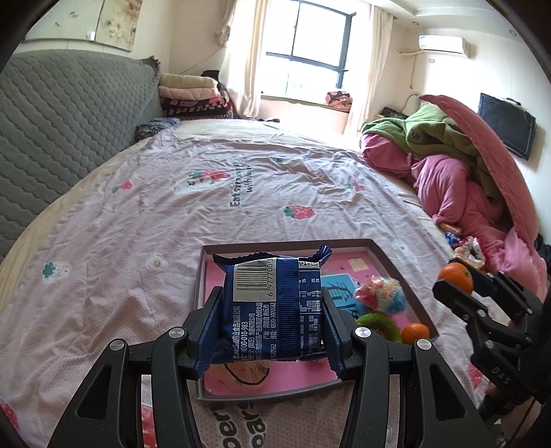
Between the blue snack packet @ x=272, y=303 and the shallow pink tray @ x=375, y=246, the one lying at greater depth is the shallow pink tray.
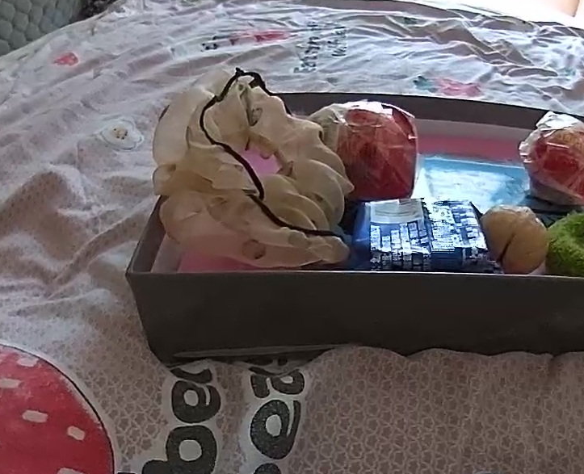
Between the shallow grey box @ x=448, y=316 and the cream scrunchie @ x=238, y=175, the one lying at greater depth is the cream scrunchie.
